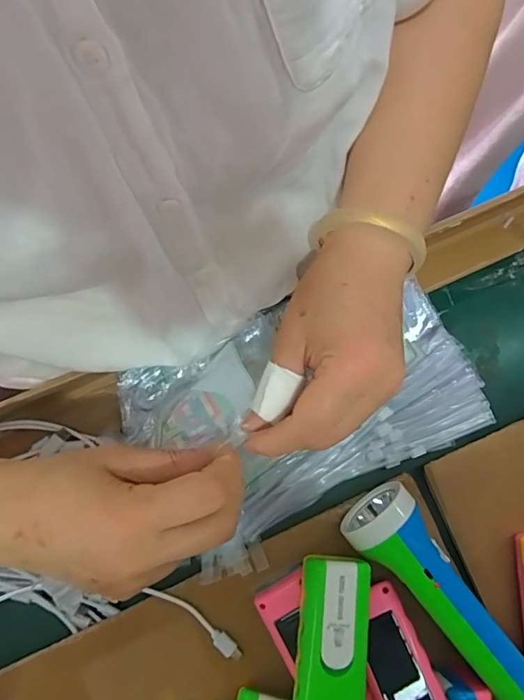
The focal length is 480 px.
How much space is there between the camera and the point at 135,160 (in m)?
0.220

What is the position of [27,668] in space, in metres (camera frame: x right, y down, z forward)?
(-0.165, 0.226, 0.340)

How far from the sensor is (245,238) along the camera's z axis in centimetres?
32.7

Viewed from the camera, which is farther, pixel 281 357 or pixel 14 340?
pixel 14 340

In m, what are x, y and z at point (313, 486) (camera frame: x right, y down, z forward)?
(0.039, 0.103, 0.358)

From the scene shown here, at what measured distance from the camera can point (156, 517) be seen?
0.228 metres

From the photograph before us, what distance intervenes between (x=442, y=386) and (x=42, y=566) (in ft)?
0.968

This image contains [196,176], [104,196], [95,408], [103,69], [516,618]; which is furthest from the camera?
[95,408]

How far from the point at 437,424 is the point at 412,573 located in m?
0.113

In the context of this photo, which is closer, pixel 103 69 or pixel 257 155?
pixel 103 69

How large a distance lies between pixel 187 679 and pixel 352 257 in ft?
1.016

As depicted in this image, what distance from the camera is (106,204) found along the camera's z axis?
0.730ft

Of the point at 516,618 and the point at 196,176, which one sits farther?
the point at 516,618

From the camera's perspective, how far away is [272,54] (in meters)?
0.210

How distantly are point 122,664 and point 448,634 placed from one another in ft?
0.747

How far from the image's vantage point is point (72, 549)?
0.230 meters

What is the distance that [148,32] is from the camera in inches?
7.32

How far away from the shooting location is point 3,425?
1.202 feet

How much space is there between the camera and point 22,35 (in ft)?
0.562

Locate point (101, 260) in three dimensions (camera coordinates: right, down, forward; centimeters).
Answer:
(-8.0, -4.4, 24.8)

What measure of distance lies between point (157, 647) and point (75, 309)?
24.4 centimetres

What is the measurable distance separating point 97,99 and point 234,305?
0.146m

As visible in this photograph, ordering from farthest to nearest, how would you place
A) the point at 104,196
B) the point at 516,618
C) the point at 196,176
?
the point at 516,618, the point at 196,176, the point at 104,196
